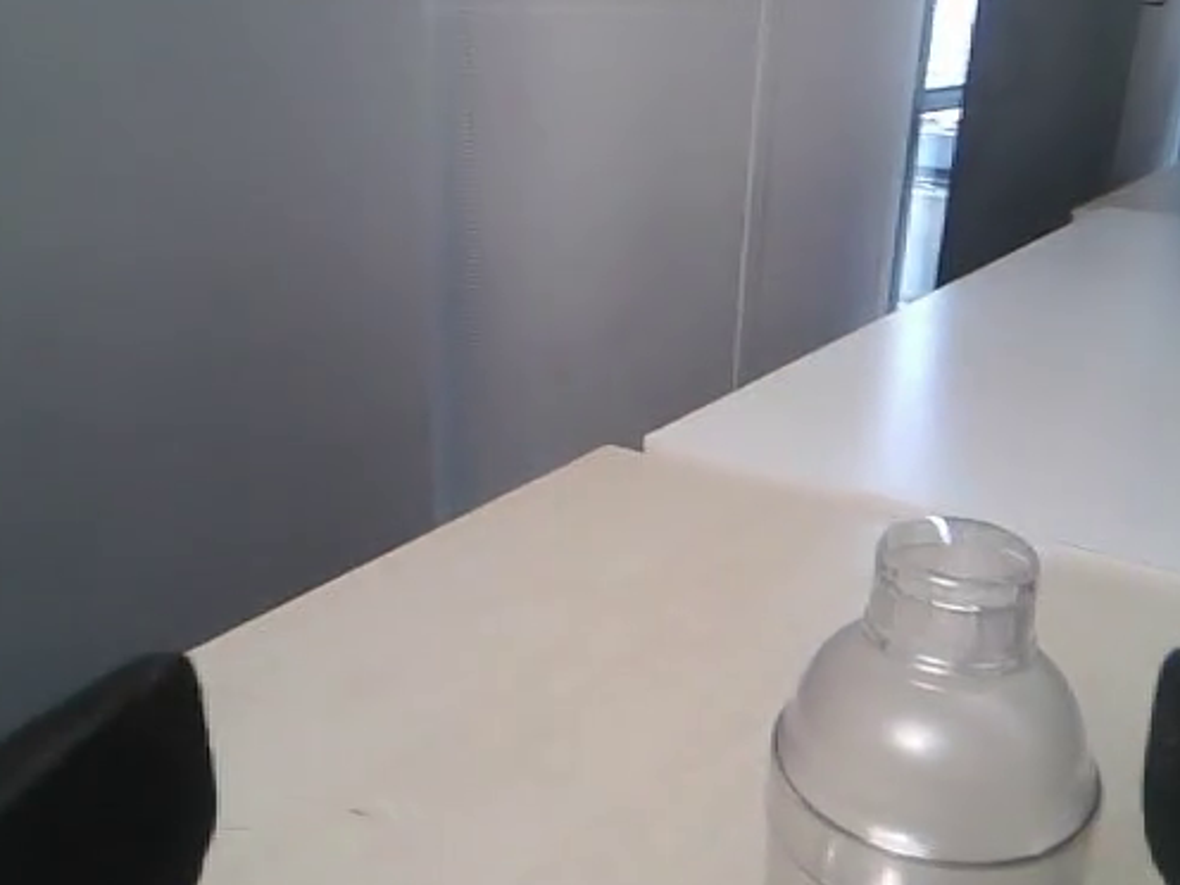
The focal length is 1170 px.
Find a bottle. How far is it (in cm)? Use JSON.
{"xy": [936, 788], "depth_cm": 28.2}
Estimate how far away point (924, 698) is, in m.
0.287
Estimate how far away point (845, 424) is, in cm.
98.8
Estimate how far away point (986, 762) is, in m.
0.283
